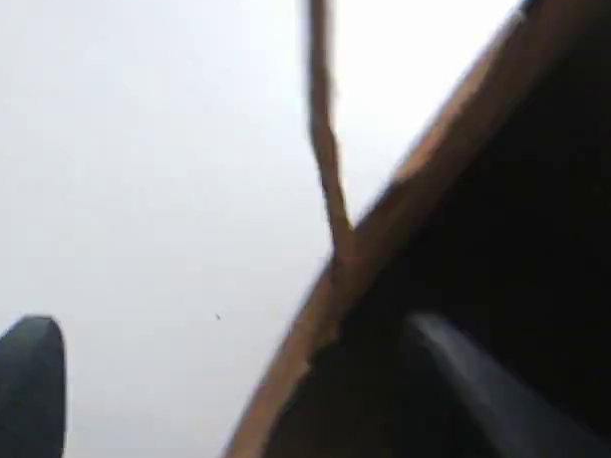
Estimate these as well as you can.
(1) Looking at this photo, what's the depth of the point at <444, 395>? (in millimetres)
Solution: Somewhere near 102 mm.
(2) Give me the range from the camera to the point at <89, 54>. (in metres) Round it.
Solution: 0.44 m from the camera.
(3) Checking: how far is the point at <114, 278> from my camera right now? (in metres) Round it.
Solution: Its depth is about 0.41 m.
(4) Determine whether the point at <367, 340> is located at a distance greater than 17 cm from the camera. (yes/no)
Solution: yes
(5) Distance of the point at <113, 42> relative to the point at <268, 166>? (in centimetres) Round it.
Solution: ~10 cm
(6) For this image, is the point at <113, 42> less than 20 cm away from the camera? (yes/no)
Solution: no
